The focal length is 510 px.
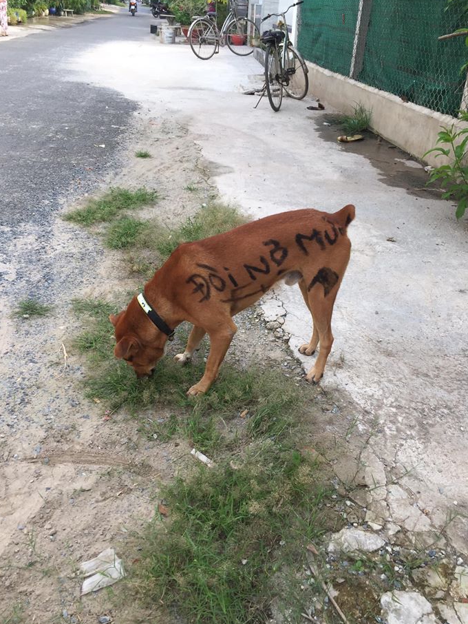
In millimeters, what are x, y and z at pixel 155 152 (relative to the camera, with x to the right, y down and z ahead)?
(-1085, -2213, 7047)

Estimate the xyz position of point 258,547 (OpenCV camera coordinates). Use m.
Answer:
(0.10, 0.96, 2.07)

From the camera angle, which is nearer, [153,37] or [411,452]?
[411,452]

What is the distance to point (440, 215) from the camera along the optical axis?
5445 mm

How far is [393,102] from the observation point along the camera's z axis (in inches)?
301

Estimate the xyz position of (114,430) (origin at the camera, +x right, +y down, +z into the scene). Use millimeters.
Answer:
(-630, 622, 2676)

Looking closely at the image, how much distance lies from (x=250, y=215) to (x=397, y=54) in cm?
464

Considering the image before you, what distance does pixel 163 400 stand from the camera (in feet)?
9.43

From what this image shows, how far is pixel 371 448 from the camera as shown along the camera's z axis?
2602 millimetres

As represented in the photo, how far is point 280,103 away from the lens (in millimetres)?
9491

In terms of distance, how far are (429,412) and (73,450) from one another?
1939 millimetres

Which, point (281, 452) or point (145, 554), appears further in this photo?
point (281, 452)

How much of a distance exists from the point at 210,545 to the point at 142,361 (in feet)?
3.61

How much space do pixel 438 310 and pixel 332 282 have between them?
1.36m

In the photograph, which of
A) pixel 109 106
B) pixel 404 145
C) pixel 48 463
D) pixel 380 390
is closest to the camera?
pixel 48 463

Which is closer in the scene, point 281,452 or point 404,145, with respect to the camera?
point 281,452

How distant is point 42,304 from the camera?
3.69 metres

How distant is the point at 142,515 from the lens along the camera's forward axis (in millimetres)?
2214

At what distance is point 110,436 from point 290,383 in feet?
3.47

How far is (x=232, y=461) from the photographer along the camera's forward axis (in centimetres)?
243

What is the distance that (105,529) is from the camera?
216 cm

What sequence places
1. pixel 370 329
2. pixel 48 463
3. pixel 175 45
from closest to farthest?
pixel 48 463, pixel 370 329, pixel 175 45

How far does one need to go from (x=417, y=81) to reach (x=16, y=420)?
6.96 meters
